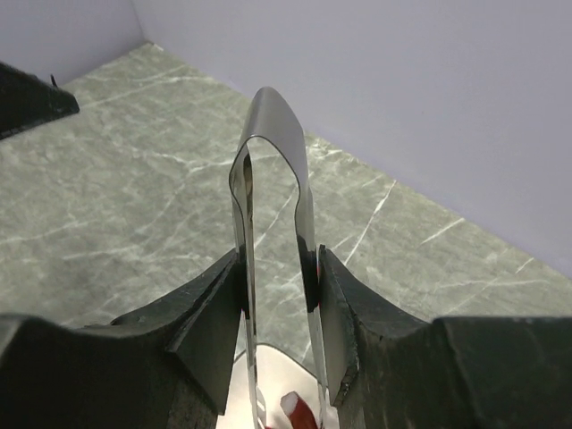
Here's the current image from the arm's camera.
[INFO] camera-to-surface at x=206, y=70 distance: 23 inches.
[INFO] camera proximity the surface at x=493, y=332 vs the surface at x=366, y=209: The surface at x=493, y=332.
[INFO] the surface at x=278, y=184 depth (from camera): 18 inches.
[INFO] distance between the surface at x=202, y=237 and the surface at x=126, y=42: 19 inches.
[INFO] the surface at x=202, y=237 distance to camera: 16 inches.
